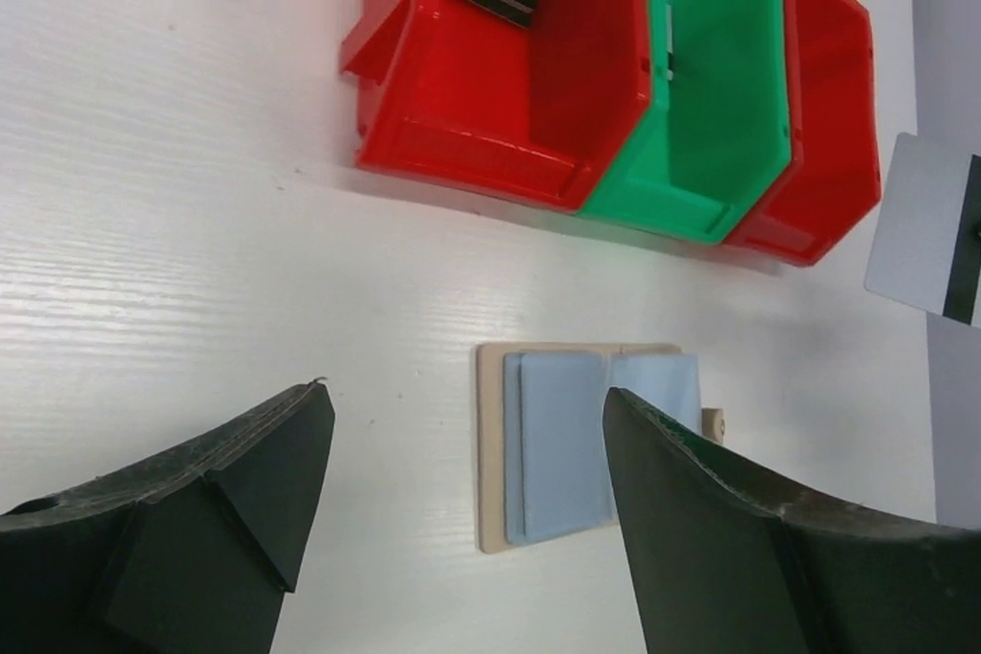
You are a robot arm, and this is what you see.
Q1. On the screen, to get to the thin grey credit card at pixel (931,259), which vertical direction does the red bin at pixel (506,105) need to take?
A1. Down

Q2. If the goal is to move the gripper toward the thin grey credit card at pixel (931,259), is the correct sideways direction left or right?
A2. Right

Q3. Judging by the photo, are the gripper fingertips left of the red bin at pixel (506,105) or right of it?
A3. Left

